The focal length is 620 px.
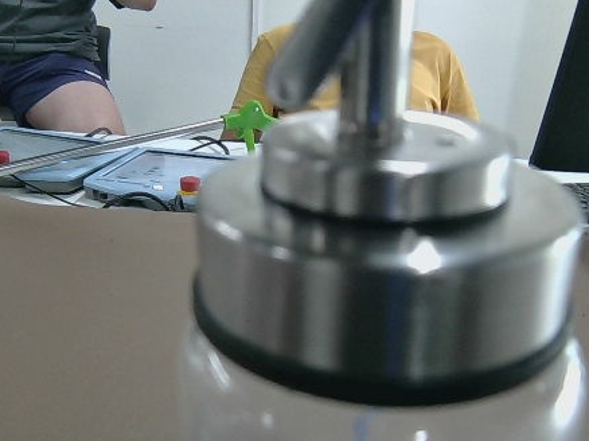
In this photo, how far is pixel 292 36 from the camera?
0.31 m

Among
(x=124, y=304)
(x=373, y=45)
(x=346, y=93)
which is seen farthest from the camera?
(x=124, y=304)

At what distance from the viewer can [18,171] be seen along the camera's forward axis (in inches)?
36.24

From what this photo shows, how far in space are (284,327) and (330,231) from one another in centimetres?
5.2

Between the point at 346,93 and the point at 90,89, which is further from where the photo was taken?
the point at 90,89

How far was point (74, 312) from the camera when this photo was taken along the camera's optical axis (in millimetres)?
436

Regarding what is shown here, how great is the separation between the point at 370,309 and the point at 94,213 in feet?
1.33

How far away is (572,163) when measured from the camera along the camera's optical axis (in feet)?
2.33

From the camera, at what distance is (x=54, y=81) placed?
1.48m

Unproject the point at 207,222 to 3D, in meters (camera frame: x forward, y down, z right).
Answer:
(0.338, 0.001, -0.047)

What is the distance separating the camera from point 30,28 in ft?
4.96

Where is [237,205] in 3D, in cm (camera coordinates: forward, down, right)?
(34.3, -0.8, -3.1)

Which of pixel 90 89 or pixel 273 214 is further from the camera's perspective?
pixel 90 89

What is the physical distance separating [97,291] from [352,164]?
0.24m

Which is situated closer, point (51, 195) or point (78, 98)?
point (51, 195)

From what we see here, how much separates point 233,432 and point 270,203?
11.9 centimetres

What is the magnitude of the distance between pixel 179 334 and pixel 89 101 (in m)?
1.15

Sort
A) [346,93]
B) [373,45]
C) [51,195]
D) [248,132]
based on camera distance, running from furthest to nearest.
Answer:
[248,132]
[51,195]
[346,93]
[373,45]

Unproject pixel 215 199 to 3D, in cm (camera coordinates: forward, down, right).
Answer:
(36.1, -1.2, -4.6)

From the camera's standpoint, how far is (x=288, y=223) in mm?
312

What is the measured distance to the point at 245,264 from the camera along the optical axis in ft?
0.99

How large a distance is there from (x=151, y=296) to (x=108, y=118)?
1045mm

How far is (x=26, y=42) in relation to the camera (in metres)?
1.50
